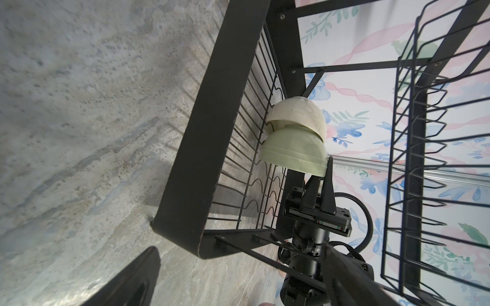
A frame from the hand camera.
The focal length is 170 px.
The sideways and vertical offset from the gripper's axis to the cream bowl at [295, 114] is 8.4 cm right and 2.1 cm up.
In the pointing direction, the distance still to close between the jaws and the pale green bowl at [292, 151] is 16.5 cm.
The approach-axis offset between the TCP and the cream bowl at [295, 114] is 20.5 cm.
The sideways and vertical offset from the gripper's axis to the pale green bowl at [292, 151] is 7.5 cm right and 2.0 cm down.
